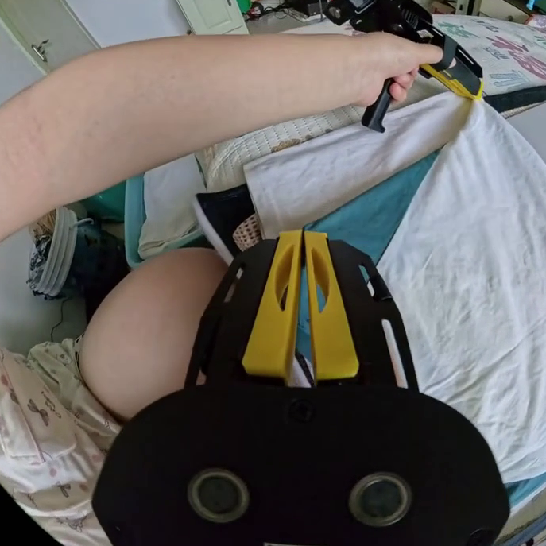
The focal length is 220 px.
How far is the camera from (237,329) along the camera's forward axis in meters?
0.076

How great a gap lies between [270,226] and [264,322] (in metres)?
0.139

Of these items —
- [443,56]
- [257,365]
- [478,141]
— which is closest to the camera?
[257,365]

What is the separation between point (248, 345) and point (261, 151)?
237 mm

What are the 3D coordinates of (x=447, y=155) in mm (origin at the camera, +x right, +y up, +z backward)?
(177, 116, -163)

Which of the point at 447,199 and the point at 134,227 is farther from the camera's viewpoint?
the point at 134,227

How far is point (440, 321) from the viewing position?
0.476ft

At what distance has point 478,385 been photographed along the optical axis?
12.3cm

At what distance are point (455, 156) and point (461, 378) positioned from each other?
0.703 feet

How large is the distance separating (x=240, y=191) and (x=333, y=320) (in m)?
0.178

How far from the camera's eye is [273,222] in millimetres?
204

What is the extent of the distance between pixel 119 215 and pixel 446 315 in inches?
48.14

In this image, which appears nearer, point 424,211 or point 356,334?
point 356,334

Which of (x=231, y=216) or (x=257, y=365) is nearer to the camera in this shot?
(x=257, y=365)

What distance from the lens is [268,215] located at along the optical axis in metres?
0.206

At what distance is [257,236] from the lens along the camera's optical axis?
0.677ft

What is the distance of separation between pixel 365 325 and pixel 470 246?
0.161 meters

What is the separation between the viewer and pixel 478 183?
149 millimetres

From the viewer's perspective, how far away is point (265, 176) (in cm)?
21.9

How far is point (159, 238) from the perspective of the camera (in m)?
0.554

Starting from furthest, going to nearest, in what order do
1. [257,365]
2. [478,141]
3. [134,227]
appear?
[134,227]
[478,141]
[257,365]

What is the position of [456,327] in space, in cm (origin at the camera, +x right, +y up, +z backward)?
(14.3, -5.0, -14.0)

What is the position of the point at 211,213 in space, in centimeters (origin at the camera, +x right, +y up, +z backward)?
(-6.0, 5.5, -20.6)
